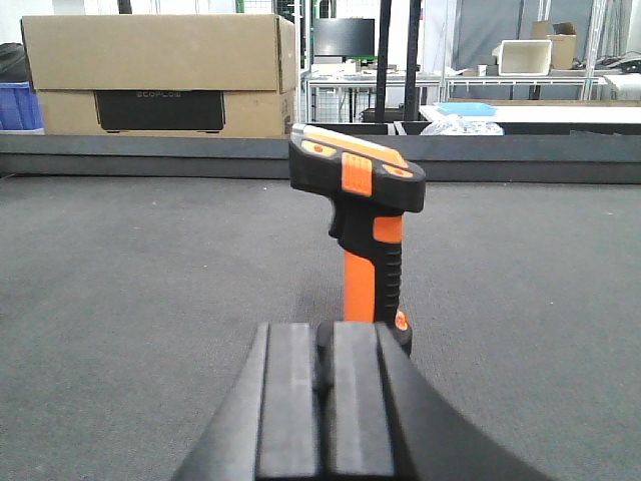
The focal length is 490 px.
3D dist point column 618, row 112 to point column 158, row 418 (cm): 263.1
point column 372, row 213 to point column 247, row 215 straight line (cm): 43.7
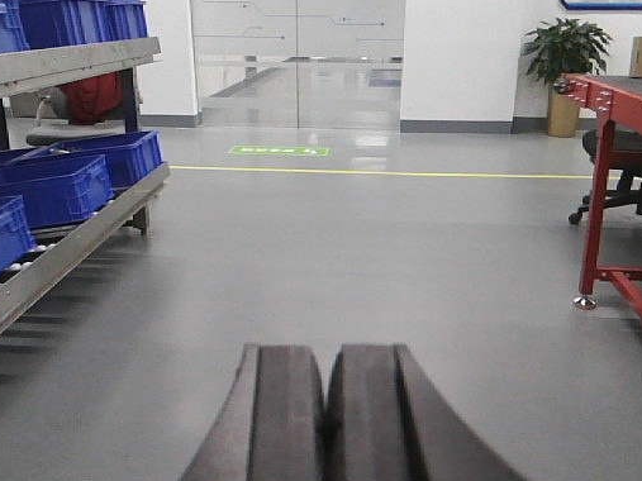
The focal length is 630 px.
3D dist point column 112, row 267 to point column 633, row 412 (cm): 189.4
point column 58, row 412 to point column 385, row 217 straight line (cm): 184.7
